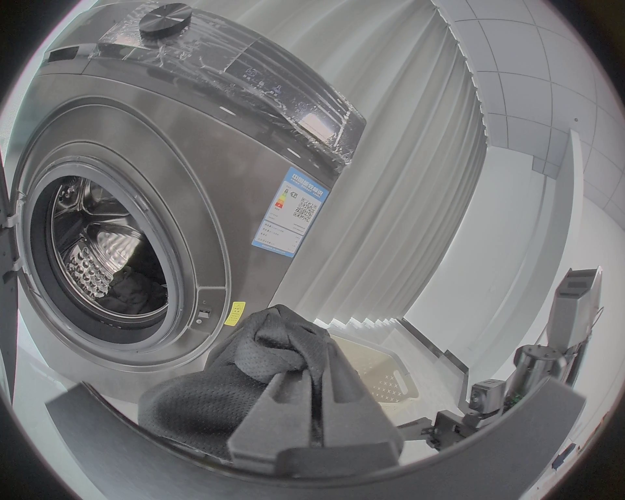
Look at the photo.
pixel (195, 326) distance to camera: 23 centimetres
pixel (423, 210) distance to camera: 111 centimetres
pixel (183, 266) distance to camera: 19 centimetres
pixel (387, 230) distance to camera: 101 centimetres
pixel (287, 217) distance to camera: 22 centimetres
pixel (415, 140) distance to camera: 79 centimetres
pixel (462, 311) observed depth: 151 centimetres
